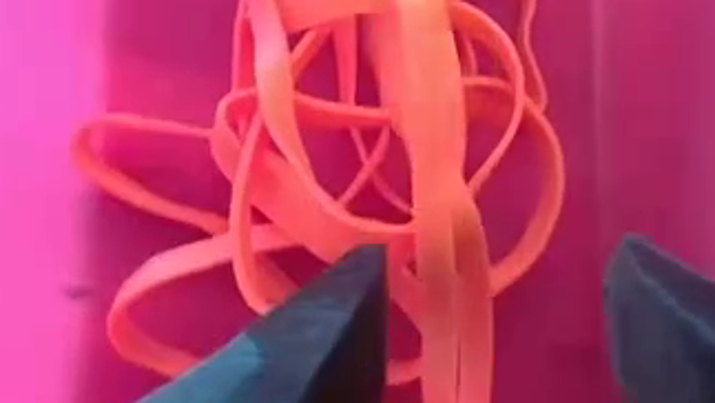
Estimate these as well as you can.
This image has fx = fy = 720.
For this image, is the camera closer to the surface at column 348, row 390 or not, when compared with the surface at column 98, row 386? Yes.
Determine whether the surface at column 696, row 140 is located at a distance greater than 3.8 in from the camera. Yes.
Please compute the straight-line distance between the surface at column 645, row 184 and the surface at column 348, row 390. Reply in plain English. The 3D distance between the surface at column 645, row 184 and the surface at column 348, row 390 comes to 3.6 in.
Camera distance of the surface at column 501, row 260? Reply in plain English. In camera coordinates, the surface at column 501, row 260 has a depth of 5.9 in.
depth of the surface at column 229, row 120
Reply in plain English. From where the picture was taken, the surface at column 229, row 120 is about 5.3 in away.
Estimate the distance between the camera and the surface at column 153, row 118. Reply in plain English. The surface at column 153, row 118 appears at a camera distance of 5.7 in.
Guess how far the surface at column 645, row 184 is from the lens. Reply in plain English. The surface at column 645, row 184 is at a depth of 5.6 in.
